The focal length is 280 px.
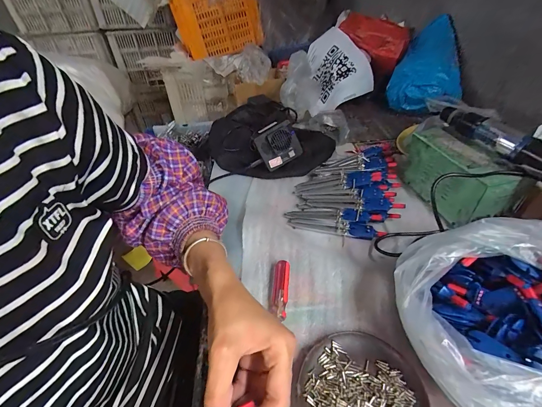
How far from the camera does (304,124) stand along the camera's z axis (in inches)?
27.68

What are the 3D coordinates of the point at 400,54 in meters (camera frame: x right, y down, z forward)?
(0.358, -0.412, 0.765)

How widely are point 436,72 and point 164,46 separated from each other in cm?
141.4

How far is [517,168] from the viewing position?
0.369m

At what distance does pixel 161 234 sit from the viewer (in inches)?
13.33

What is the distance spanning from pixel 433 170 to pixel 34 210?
0.506 meters

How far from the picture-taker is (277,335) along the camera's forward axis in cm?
22.6

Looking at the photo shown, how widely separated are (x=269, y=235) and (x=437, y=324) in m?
0.249

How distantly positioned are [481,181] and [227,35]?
114.8cm

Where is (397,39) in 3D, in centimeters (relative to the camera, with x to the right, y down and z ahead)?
(32.8, -42.4, 71.5)

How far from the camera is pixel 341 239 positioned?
432 millimetres

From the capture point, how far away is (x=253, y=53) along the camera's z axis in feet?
2.730

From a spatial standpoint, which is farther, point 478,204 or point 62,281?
point 478,204

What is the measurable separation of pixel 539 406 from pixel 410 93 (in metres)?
0.661

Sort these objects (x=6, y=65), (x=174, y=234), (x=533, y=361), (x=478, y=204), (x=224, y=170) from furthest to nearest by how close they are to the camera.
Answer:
(x=224, y=170), (x=478, y=204), (x=174, y=234), (x=533, y=361), (x=6, y=65)

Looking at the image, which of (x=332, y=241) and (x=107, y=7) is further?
(x=107, y=7)

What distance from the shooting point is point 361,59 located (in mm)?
732

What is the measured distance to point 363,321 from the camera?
1.048ft

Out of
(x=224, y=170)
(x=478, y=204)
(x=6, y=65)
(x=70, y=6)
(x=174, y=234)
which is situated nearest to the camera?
(x=6, y=65)

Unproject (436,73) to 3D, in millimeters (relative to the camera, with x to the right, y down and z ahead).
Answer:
(382, -301, 638)

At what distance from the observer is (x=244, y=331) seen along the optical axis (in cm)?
22.5

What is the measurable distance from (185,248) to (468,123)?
46.7cm

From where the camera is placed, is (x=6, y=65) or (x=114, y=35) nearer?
(x=6, y=65)
